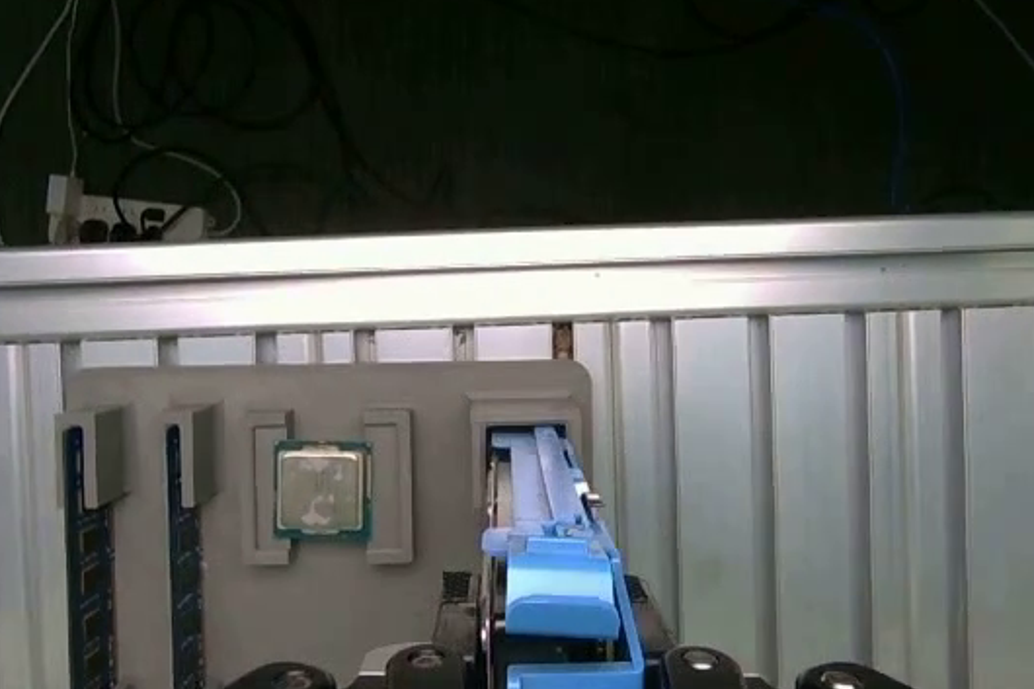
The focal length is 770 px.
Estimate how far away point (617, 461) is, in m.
0.316
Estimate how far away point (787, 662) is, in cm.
31.8
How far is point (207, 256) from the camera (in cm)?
31.1
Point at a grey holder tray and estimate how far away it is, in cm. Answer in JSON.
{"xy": [430, 397], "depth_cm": 30.3}
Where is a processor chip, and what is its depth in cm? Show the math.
Position in the image: (324, 488)
Opposite edges: (274, 489), (369, 489)
Span in pixels = 369 - 274 = 95 px
Real span ≈ 3.6 cm
Depth = focal length · real span / span in pixels = 770 · 3.6 / 95 = 29.2 cm
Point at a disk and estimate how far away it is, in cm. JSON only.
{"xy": [543, 504], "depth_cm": 17.7}
